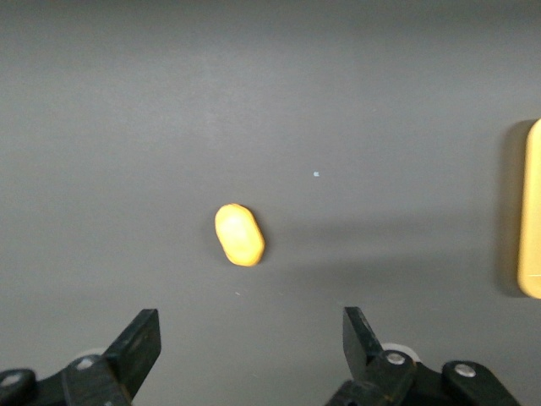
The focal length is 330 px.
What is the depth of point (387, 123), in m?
0.47
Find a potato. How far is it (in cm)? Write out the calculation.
Pixel: (239, 236)
Endpoints: (225, 204), (254, 266)
Apparent size = √((254 - 225)² + (266 - 204)²) = 68 px
Real size ≈ 9.5 cm
Depth = focal length × real size / apparent size = 330 × 9.5 / 68 = 46.1 cm
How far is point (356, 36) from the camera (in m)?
0.45
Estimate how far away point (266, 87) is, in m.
0.46
